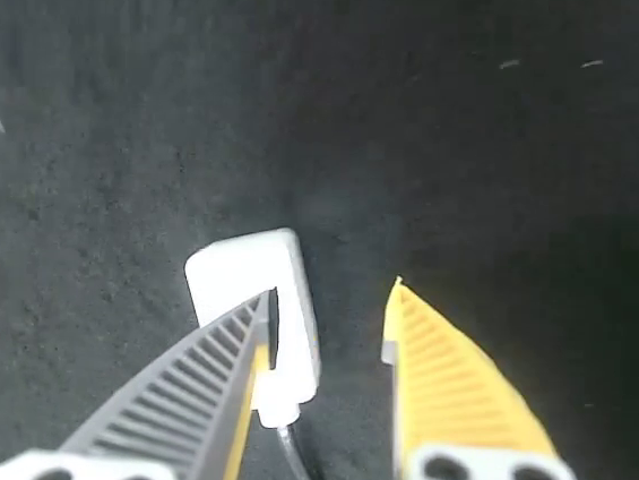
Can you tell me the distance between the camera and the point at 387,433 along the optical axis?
0.170 metres

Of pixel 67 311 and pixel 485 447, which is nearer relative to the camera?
pixel 485 447

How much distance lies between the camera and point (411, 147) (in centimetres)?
14.8

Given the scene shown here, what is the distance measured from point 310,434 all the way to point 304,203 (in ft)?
0.254

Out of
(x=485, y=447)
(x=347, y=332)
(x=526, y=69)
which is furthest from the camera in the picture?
(x=347, y=332)

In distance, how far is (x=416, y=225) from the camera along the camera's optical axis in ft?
0.503

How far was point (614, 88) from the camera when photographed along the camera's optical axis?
0.139 metres

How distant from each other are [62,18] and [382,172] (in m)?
0.105

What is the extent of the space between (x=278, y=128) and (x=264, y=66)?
0.018 metres

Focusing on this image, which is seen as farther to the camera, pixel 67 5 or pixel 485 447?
pixel 67 5

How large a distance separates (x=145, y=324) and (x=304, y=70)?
97mm

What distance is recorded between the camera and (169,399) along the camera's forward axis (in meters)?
0.091

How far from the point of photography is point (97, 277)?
0.553 ft

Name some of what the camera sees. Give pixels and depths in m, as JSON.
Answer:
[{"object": "table", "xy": [88, 130], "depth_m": 0.157}, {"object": "blocky white connector", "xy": [247, 271], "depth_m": 0.144}]

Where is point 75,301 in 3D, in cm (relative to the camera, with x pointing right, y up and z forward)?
(-8.2, -2.1, 17.1)

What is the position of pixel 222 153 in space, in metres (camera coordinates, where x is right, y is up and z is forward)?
(-0.029, 0.026, 0.154)

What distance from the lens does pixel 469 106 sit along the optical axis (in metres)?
0.143

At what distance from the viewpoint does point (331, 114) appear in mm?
148
